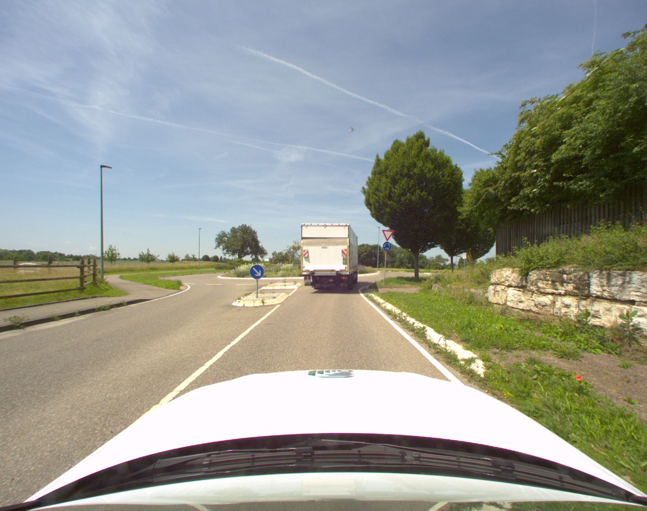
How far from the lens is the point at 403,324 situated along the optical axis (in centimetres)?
674

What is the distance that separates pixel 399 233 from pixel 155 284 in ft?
58.5

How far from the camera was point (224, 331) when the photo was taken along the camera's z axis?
21.2ft

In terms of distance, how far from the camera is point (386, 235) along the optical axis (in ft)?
60.7

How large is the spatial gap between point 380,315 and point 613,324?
4.74 m

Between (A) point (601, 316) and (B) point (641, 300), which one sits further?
(A) point (601, 316)

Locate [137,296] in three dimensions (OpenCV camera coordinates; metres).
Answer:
(-9.29, 2.02, 13.88)

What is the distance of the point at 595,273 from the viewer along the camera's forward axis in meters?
4.94

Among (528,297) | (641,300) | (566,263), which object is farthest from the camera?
(528,297)

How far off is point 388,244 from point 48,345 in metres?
16.5

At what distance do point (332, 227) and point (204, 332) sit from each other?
356 inches

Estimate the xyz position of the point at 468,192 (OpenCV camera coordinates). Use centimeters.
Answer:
(525, -225, 1005)

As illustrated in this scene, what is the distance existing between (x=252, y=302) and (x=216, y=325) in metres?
3.33

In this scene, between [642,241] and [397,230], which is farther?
[397,230]

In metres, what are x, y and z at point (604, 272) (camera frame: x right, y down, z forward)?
(4.92, 0.30, 4.79)

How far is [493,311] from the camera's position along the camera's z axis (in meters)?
7.09

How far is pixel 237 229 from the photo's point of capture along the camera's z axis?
7955 centimetres

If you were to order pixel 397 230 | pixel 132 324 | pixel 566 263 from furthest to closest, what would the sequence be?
1. pixel 397 230
2. pixel 132 324
3. pixel 566 263

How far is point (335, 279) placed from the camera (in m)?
14.6

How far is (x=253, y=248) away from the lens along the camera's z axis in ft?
253

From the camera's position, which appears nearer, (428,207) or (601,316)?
(601,316)

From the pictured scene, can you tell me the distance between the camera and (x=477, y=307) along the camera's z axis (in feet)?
25.9

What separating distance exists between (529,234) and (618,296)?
553cm
